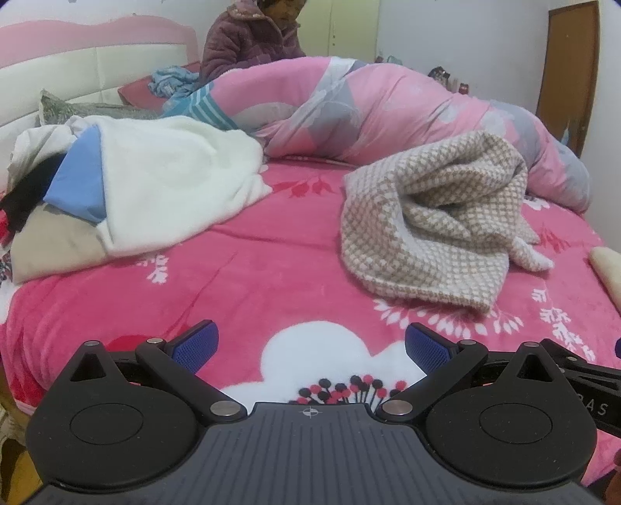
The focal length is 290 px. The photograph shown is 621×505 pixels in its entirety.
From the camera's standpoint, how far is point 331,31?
5.232 feet

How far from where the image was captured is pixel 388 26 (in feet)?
5.784

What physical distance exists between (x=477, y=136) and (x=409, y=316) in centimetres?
30.7

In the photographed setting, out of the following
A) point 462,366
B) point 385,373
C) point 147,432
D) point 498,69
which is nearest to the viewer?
point 147,432

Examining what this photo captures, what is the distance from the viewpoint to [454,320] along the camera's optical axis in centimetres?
31.8

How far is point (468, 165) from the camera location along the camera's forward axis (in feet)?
1.217

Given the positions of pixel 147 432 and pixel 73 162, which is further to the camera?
pixel 73 162

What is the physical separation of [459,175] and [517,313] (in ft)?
0.708

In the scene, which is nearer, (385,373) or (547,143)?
(385,373)

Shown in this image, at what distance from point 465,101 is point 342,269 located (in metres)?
0.688

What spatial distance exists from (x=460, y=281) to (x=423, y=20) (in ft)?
8.183

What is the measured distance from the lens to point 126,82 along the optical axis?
84.3cm

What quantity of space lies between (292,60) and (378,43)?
73.23 inches

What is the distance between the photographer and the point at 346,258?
382 mm

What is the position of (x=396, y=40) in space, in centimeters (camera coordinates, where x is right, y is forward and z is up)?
(70.1, 182.2, 175.9)

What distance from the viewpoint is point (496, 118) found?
25.29 inches

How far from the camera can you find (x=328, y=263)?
38.9 cm

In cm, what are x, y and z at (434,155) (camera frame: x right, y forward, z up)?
(17.0, 35.7, 13.7)

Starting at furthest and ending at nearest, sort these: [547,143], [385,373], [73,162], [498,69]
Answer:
1. [498,69]
2. [547,143]
3. [73,162]
4. [385,373]

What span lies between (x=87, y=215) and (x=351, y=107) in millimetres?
572

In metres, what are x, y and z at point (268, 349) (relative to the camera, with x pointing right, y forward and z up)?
(-0.041, 0.269, -0.091)

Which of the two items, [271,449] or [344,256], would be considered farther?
[344,256]

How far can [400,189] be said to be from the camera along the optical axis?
36.1 centimetres
